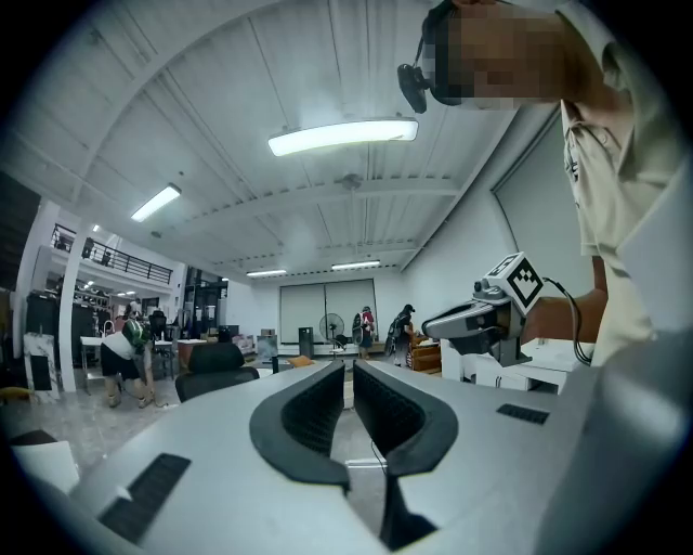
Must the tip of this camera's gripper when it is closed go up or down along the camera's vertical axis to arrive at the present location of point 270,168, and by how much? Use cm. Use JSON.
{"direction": "up", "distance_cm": 141.0}

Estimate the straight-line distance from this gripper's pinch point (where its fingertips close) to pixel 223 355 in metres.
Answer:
1.175

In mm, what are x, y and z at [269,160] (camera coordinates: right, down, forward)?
(-897, -1375, 1560)

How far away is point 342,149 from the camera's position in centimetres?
150.6

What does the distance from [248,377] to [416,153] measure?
2.611m

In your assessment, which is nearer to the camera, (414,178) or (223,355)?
(223,355)

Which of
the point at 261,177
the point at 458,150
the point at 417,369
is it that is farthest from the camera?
the point at 417,369

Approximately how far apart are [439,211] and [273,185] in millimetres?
2687

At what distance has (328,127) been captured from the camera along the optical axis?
1.003 m

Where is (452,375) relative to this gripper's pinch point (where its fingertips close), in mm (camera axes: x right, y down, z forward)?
(1575, 1395, 1874)

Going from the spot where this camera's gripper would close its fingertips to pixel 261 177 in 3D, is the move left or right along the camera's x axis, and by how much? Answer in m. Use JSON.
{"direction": "left", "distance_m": 1.114}

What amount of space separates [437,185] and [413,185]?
355mm

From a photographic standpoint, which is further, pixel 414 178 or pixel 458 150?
pixel 414 178

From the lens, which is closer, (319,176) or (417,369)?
(319,176)

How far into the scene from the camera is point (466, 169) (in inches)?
62.72

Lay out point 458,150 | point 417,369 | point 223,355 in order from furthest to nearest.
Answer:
point 417,369, point 458,150, point 223,355

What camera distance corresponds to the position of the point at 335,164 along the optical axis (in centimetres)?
172.2

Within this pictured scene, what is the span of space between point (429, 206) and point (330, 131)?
7.171 feet

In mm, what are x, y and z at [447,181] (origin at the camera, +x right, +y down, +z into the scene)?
(1384, -1327, 1826)

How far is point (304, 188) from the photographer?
2.031m

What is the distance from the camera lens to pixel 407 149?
1469mm

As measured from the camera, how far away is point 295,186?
205.4 centimetres

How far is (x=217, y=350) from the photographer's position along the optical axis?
83.5 cm

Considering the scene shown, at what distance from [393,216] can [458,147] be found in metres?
1.646

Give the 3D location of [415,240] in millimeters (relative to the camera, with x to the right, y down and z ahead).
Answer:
(1685, -945, 3755)

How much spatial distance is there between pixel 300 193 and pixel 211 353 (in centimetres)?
202.8

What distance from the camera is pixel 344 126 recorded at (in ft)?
3.293
